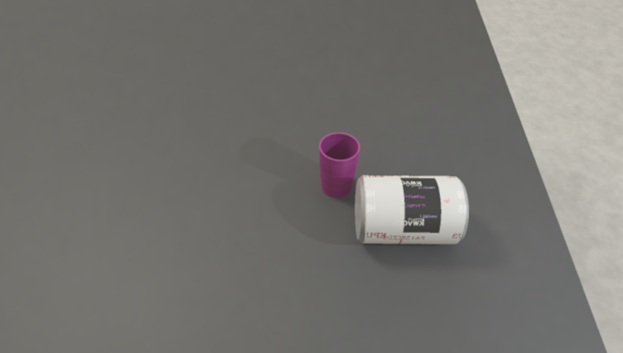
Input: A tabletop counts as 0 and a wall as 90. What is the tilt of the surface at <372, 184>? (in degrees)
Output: 6°
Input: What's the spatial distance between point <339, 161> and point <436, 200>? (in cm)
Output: 11 centimetres
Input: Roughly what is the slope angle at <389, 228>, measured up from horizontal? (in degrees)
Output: 69°
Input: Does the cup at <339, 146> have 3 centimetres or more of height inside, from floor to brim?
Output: yes
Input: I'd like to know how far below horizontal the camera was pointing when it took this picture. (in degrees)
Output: 48°
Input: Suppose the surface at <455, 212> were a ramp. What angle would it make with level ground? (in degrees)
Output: 42°
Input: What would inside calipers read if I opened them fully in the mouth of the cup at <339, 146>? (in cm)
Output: 4 centimetres
